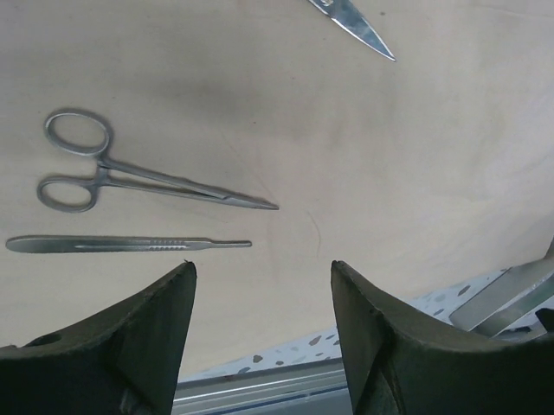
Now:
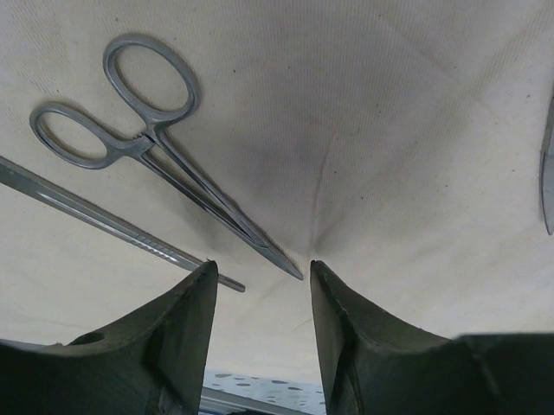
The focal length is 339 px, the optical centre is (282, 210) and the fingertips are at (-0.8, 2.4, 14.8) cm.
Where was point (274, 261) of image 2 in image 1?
[250, 206]
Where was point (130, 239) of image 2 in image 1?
[147, 247]
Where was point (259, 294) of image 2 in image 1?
[265, 241]
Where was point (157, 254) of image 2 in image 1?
[172, 249]
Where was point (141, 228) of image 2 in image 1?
[149, 236]
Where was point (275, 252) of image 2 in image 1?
[243, 198]
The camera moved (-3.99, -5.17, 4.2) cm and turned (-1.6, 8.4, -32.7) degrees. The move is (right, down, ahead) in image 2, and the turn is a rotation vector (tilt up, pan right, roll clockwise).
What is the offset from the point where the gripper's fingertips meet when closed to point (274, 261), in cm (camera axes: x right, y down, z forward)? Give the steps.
In image 1: (250, 206)
Lens distortion: small
With the camera's turn undone = (250, 206) rotated by (1.6, -8.4, 32.7) degrees = (212, 166)
Disparity in y = 166 - 261 = -95 px
Pixels from centre = 166 - 210 = -44 px
Depth = (focal length * move down - pixels from centre * move ahead) / disparity = (339 * (-5.17) - (-44) * 4.2) / (-95) = (-1752.63 - (-184.8)) / (-95) = -1567.83 / (-95) = 16.5 cm
Right of the camera = (x - centre x) * depth / focal length = (274 - 282) * 16.5 / 339 = -0.4 cm
Down from the camera = (y - centre y) * depth / focal length = (261 - 210) * 16.5 / 339 = 2.5 cm
Offset = (right, down, depth) - fingertips = (-0.4, 2.5, 16.5) - (-0.8, 2.4, 14.8) = (0.4, 0.1, 1.7) cm
Would the fingertips close on that exact spot? maybe
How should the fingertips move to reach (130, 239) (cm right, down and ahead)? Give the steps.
In image 1: (147, 247)
Lens distortion: small
With the camera's turn undone = (147, 247) rotated by (1.6, -8.4, 32.7) degrees = (92, 141)
Disparity in y = 141 - 239 = -98 px
Pixels from centre = 141 - 210 = -69 px
Depth = (focal length * move down - pixels from centre * move ahead) / disparity = (339 * (-5.17) - (-69) * 4.2) / (-98) = (-1752.63 - (-289.8)) / (-98) = -1462.83 / (-98) = 14.9 cm
Right of the camera = (x - centre x) * depth / focal length = (130 - 282) * 14.9 / 339 = -6.7 cm
Down from the camera = (y - centre y) * depth / focal length = (239 - 210) * 14.9 / 339 = 1.3 cm
Offset = (right, down, depth) - fingertips = (-6.7, 1.3, 14.9) - (-0.8, 2.4, 14.8) = (-5.9, -1.1, 0.1) cm
Would the fingertips close on that exact spot? no
